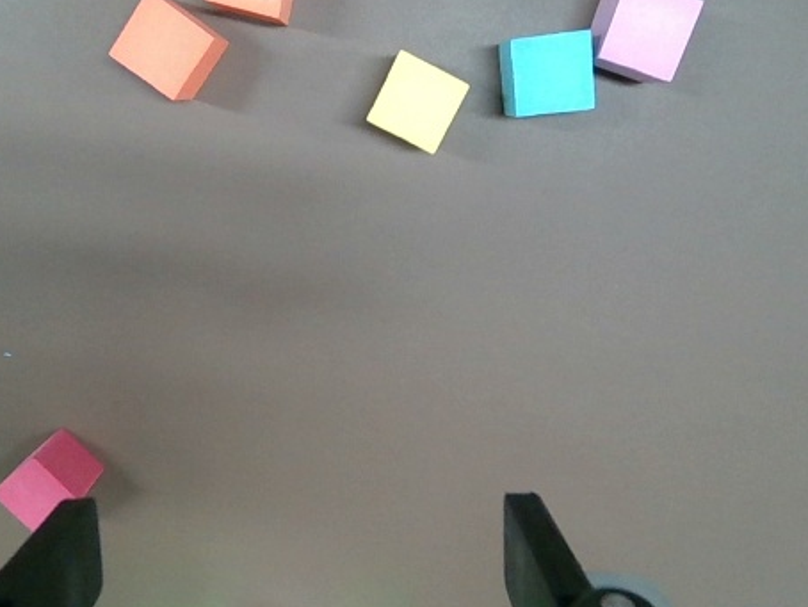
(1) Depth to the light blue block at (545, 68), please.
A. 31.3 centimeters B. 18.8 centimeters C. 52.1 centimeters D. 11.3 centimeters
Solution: C
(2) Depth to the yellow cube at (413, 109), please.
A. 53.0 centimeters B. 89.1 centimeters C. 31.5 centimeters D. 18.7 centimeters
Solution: A
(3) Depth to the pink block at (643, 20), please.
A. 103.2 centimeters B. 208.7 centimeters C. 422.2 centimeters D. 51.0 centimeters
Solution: D
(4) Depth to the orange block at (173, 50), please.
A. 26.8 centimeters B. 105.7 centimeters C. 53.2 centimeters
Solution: C
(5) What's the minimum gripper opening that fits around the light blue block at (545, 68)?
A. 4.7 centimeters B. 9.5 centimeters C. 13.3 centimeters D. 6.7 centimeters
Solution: D
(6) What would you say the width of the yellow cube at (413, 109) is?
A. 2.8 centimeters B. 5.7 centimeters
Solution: B
